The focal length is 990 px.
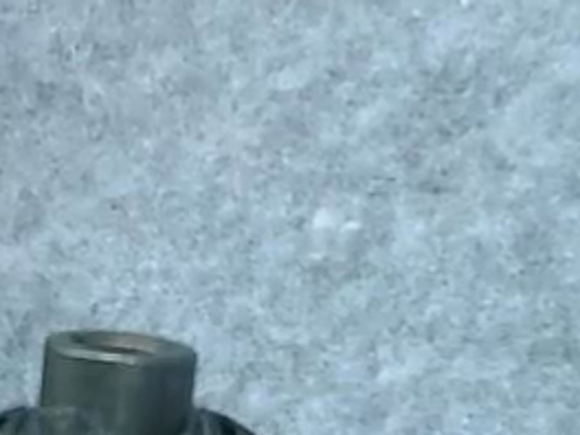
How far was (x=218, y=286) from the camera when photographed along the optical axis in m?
0.187

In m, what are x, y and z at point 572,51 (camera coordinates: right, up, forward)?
(0.048, 0.028, 0.179)

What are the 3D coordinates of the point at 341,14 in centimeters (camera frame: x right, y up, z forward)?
(1.0, 3.8, 19.1)

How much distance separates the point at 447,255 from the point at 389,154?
21 mm

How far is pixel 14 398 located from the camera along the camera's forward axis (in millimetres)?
193

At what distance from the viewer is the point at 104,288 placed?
0.193m

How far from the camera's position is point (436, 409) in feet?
0.568

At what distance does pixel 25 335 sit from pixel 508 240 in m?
0.095

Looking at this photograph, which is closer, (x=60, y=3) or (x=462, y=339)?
(x=462, y=339)

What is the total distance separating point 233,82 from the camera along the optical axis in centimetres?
19.4

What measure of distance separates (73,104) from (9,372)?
5.7 cm

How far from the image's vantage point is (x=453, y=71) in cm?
18.4

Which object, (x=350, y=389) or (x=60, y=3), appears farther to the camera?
(x=60, y=3)

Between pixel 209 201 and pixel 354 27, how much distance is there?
4.2 centimetres

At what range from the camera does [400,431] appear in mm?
174

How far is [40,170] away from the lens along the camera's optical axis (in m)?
0.201

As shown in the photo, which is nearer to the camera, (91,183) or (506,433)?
(506,433)

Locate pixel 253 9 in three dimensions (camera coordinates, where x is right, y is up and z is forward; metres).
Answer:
(-0.007, 0.041, 0.196)

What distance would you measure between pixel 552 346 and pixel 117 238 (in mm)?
83

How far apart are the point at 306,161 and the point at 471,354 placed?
46 millimetres

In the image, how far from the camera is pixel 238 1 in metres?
0.197
